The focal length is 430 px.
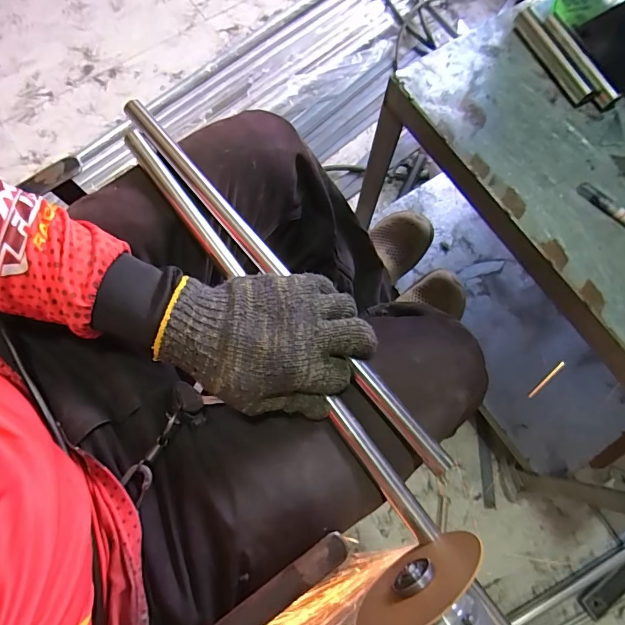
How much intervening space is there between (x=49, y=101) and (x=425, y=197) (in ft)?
3.213

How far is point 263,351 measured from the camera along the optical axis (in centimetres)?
30.7

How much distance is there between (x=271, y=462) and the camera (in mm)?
336

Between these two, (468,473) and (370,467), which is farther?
(468,473)

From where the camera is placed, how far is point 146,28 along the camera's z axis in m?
1.155

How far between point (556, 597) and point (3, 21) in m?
1.919

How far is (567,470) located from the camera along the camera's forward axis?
0.747 metres

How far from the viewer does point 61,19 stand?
115.1 cm

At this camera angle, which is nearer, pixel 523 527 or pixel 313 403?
pixel 313 403

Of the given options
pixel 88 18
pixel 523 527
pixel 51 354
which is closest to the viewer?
pixel 51 354

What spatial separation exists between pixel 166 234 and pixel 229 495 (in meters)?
0.230

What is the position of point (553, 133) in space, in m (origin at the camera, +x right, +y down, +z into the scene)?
(0.268, -0.199, 0.473)

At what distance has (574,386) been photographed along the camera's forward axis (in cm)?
79.1

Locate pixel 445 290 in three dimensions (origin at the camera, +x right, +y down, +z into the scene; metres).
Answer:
(0.232, -0.039, 0.741)

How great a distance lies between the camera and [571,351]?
80.4 cm

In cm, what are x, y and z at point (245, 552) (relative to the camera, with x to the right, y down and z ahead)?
(-5.0, 17.9, 31.7)

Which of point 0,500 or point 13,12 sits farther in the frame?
point 13,12

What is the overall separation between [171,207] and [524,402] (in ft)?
2.332

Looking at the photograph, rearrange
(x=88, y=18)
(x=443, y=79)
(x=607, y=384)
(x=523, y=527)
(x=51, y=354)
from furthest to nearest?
(x=88, y=18)
(x=523, y=527)
(x=607, y=384)
(x=443, y=79)
(x=51, y=354)

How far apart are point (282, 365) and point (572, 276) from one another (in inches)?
12.47

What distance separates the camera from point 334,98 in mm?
1107

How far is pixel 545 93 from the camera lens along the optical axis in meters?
0.483

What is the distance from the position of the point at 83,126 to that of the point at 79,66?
0.575 ft
